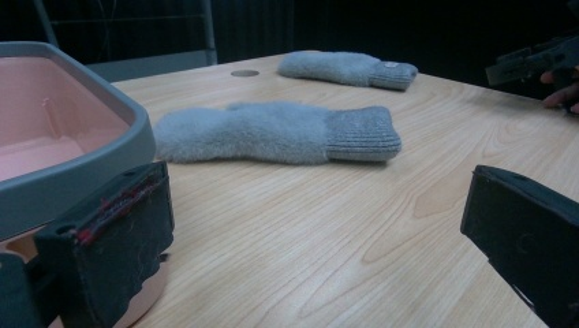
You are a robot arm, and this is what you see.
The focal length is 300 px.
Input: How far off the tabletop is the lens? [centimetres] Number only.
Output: 14
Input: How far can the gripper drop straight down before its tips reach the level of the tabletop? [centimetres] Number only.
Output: 7
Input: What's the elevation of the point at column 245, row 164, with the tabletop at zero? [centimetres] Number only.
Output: 0
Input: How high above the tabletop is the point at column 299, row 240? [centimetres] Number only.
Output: 0
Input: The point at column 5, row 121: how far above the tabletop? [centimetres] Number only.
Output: 3
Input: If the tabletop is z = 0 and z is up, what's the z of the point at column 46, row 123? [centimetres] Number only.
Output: 2
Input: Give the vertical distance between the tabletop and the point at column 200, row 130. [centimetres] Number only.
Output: 3
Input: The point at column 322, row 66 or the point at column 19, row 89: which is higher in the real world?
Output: point at column 19, row 89
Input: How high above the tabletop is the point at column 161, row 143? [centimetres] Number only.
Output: 2
